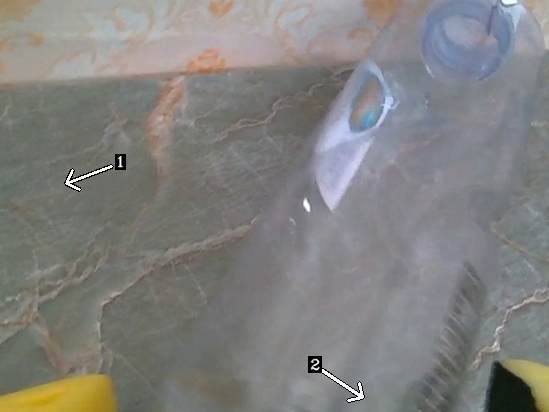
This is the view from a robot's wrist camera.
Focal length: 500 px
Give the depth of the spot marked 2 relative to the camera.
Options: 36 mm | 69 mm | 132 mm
132 mm
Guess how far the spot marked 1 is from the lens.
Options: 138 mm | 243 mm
138 mm
